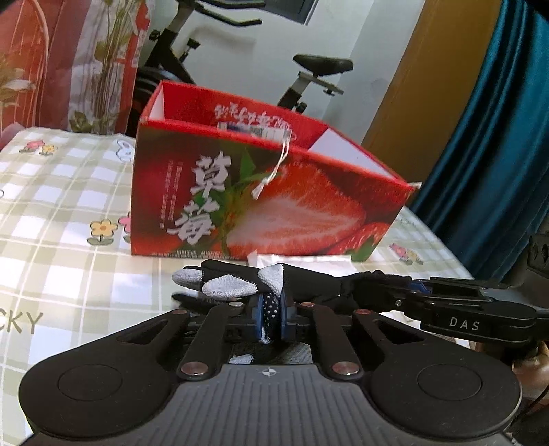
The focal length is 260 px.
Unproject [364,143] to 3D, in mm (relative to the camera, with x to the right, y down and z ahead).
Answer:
(330, -310, 822)

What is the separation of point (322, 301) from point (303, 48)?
1.315 metres

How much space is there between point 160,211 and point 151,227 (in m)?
0.019

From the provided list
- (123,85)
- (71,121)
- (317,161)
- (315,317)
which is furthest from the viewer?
(123,85)

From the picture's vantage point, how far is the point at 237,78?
1.120 metres

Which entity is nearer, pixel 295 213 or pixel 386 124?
pixel 295 213

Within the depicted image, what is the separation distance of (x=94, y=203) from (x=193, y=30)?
1197 millimetres

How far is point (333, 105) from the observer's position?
1.182m

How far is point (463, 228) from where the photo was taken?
717 millimetres

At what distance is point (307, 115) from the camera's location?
1.272 m

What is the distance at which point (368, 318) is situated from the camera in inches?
3.43

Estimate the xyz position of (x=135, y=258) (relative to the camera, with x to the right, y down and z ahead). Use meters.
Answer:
(-0.127, 0.025, 0.218)

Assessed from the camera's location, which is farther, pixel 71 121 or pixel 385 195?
pixel 71 121

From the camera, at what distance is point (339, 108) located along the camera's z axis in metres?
1.122

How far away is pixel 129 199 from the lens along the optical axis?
28.1 centimetres

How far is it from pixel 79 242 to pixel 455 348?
0.929 ft

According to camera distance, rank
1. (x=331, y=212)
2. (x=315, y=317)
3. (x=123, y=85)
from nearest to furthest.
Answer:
(x=315, y=317) → (x=331, y=212) → (x=123, y=85)

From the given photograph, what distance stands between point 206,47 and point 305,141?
100.4 cm

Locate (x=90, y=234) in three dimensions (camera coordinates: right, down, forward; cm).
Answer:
(-18.2, 0.2, 21.5)

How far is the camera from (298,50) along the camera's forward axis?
1.056 m

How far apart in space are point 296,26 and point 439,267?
48.82 inches

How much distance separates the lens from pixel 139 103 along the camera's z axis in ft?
2.869
